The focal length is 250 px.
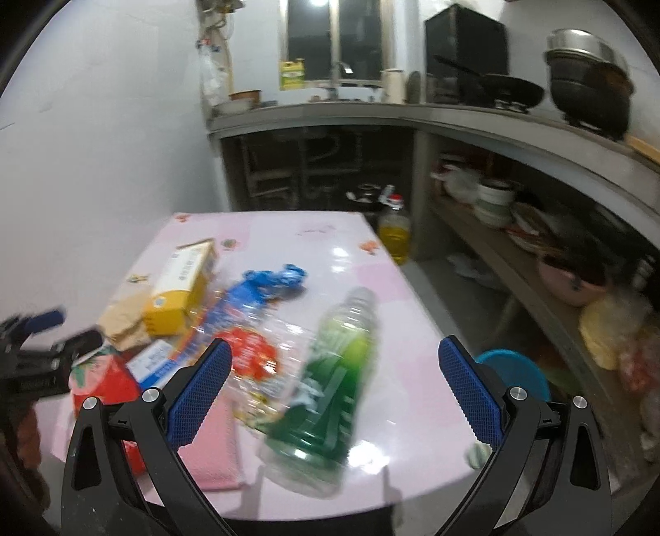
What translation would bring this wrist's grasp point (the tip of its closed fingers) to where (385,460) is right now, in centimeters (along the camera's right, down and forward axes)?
(4.3, 13.0, 4.7)

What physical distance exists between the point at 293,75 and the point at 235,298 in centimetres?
163.7

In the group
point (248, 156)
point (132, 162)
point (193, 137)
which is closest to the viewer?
point (132, 162)

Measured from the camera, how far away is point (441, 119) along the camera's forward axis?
2.177ft

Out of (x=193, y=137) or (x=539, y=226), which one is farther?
(x=193, y=137)

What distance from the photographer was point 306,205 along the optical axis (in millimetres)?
1563

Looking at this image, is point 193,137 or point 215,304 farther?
point 193,137

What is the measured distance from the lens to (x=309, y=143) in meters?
1.32

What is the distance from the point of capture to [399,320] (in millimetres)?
318

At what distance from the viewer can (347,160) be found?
4.521 ft

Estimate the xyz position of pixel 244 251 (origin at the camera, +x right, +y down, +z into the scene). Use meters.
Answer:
(-0.178, -0.041, 0.474)

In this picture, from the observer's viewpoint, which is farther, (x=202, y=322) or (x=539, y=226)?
(x=539, y=226)

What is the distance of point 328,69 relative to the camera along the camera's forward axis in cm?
131.4

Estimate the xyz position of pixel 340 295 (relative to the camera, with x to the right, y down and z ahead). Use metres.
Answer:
(0.007, 0.032, 0.365)

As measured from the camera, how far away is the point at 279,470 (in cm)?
17.0

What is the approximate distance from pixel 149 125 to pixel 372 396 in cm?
84.3

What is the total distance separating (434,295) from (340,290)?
2.551 ft

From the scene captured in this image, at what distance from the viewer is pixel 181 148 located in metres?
0.72

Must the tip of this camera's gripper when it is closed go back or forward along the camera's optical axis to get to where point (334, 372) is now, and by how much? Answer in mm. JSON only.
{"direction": "forward", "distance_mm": 61}

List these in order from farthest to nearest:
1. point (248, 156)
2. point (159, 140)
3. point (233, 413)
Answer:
point (248, 156)
point (159, 140)
point (233, 413)

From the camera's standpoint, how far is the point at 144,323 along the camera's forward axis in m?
0.23

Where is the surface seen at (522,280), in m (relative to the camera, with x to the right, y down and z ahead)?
(0.489, 0.020, 0.536)

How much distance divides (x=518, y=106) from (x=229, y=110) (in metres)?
1.16

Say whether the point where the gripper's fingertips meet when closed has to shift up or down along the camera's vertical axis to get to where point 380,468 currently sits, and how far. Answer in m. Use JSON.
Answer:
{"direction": "down", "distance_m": 0.134}

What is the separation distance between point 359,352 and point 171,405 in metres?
0.17

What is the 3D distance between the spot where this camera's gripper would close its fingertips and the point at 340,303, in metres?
0.22

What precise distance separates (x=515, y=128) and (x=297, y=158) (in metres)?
1.24
